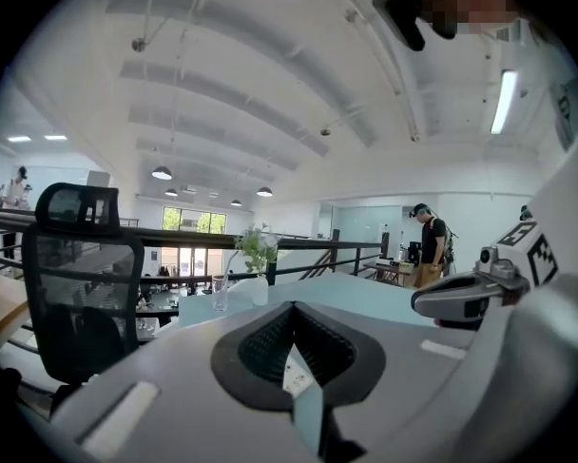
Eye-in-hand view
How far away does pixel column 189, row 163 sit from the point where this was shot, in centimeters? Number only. 413.1
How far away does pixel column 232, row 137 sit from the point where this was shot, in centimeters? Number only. 352.7
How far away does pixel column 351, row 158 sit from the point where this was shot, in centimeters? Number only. 347.8
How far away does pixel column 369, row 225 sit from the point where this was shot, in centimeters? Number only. 437.2
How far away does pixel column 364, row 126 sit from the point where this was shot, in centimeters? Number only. 257.1
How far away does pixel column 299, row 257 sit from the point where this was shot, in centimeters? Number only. 289.4
